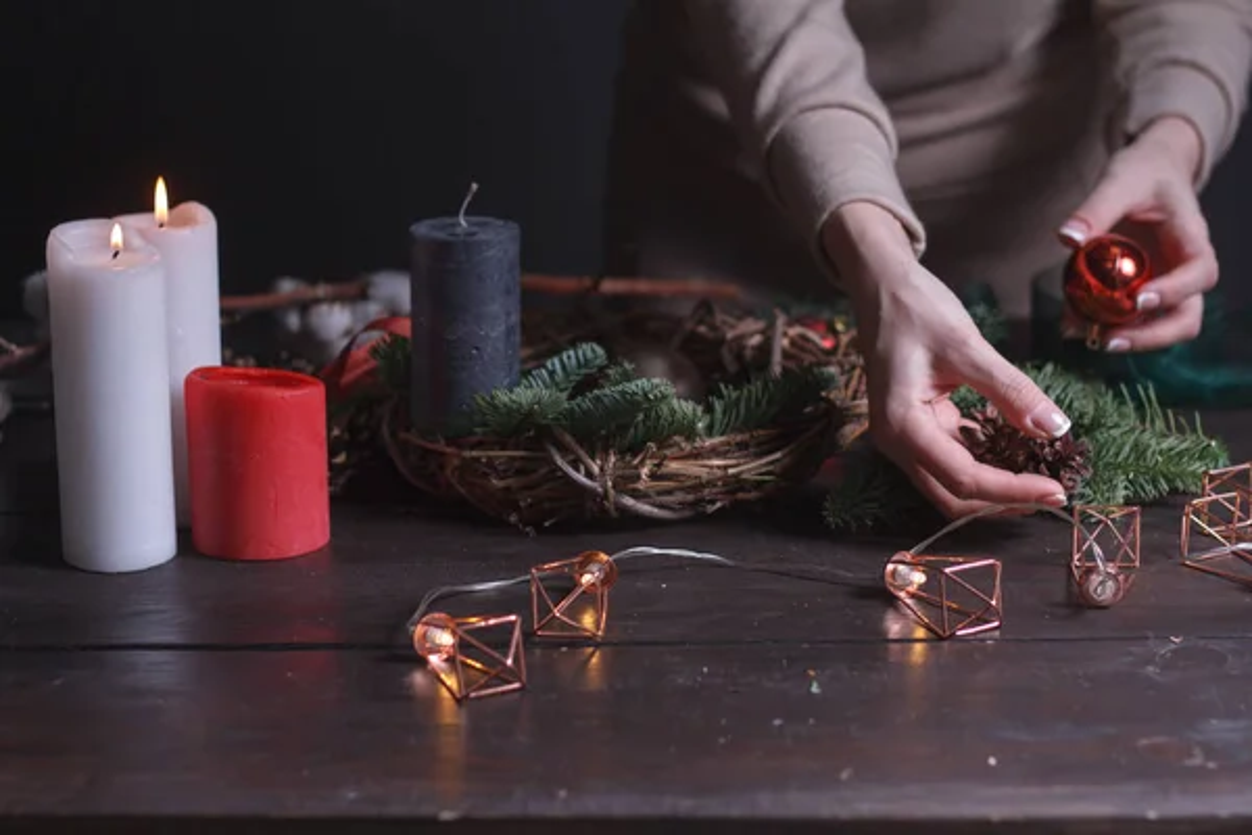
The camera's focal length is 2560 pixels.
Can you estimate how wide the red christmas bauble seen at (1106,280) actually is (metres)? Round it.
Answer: 0.05 metres.
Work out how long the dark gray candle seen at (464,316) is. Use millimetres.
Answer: 113 millimetres.
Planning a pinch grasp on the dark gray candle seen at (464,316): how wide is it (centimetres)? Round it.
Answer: 6 centimetres.
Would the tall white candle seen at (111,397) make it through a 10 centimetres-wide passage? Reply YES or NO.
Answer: YES.
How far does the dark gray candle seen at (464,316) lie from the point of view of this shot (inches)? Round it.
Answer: 53 inches.
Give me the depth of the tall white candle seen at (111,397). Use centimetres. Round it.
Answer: 126 centimetres.
